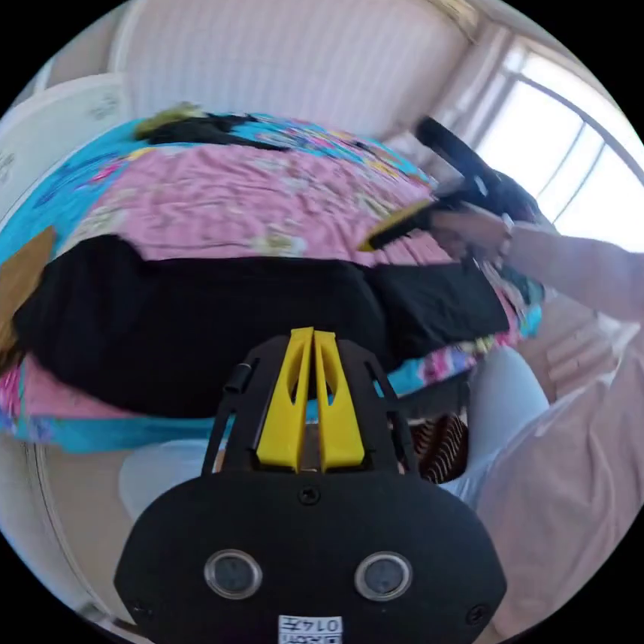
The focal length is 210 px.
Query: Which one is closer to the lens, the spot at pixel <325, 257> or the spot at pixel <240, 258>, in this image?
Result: the spot at pixel <240, 258>
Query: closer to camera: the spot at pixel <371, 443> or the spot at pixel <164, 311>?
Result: the spot at pixel <371, 443>
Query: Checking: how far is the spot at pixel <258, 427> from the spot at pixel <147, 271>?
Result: ~33.7 centimeters
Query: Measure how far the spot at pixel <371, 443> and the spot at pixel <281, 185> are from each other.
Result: ~63.7 centimeters
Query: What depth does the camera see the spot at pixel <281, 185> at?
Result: ~52.1 centimeters
